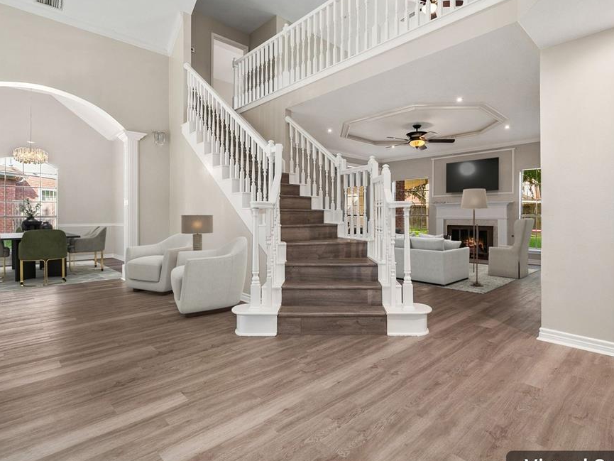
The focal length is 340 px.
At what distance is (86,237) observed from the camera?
25.1ft

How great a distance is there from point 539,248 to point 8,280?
10457 mm

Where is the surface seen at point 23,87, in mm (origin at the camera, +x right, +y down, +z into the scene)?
(-3966, -2027, 4980)

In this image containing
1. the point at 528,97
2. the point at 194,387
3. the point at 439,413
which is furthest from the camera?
the point at 528,97

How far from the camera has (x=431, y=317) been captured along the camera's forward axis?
11.6 feet

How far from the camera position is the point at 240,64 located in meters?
6.33

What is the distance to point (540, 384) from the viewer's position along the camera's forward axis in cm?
210

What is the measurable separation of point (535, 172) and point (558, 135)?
558cm

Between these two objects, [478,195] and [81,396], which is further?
[478,195]

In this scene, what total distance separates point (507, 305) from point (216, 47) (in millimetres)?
7948

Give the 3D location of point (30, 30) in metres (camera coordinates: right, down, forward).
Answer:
(-3.90, -2.85, 4.99)

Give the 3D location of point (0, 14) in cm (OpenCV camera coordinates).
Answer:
(-413, -293, 477)

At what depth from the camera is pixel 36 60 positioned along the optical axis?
198 inches

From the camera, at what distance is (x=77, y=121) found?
871 cm

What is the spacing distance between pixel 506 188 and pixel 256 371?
25.1 feet

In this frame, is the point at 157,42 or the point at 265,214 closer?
the point at 265,214

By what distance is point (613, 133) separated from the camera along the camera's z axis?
2.45m

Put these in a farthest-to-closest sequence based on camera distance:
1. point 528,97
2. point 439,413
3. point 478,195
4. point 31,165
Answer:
point 31,165, point 478,195, point 528,97, point 439,413

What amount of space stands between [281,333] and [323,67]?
3.51 metres

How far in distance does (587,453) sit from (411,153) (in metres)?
8.29

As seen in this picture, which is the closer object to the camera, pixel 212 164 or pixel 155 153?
pixel 212 164

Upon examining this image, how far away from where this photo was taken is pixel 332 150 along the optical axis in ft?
28.7

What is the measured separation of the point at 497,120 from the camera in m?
5.76
